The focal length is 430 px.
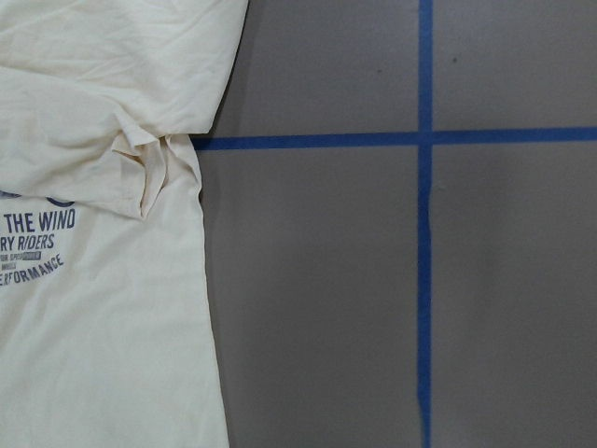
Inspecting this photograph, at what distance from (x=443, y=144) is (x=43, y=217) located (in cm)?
33.6

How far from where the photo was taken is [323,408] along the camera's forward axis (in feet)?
1.079

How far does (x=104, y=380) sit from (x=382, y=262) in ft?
0.813

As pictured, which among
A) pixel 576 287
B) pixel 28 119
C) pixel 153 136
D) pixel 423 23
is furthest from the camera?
pixel 28 119

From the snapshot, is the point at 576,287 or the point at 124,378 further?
the point at 124,378

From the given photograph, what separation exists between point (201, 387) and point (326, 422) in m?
0.101

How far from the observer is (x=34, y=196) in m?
0.373

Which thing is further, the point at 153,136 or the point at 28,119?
the point at 28,119

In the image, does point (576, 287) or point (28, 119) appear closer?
point (576, 287)

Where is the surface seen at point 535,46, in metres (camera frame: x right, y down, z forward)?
(0.169, -0.126, 0.307)

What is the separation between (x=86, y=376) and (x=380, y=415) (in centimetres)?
24.1

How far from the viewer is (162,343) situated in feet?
1.144

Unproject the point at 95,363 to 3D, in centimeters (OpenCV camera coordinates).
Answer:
(-17.0, 11.7, 35.8)

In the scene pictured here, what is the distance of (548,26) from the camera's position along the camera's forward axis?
306mm

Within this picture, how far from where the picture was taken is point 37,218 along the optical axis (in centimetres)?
37.3

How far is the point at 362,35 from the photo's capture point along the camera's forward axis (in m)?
0.329

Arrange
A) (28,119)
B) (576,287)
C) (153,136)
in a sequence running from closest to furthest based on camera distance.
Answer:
(576,287)
(153,136)
(28,119)

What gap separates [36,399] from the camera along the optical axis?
365mm

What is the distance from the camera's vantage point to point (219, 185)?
346 mm

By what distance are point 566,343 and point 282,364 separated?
0.205m

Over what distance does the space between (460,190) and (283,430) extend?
8.91 inches

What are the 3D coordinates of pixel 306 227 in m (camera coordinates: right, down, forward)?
(0.005, 0.004, 0.334)

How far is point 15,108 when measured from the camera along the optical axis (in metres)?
0.369
